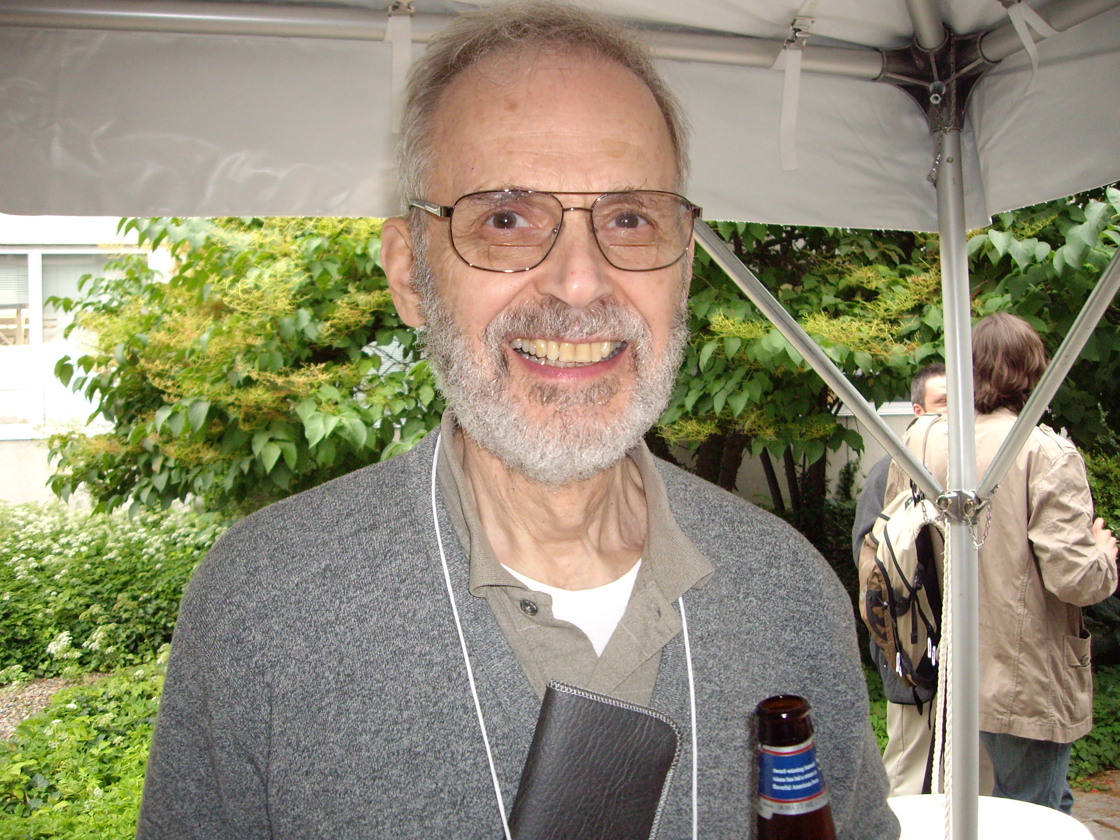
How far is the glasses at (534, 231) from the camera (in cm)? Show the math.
Edge pixels: (409, 205), (690, 201)
True size: about 15.8 cm
Size in pixels = sqrt((690 - 409)^2 + (205 - 201)^2) = 281 px
Focal length: about 1230 px
Depth = focal length * true size / size in pixels = 1230 * 15.8 / 281 = 69.2 cm
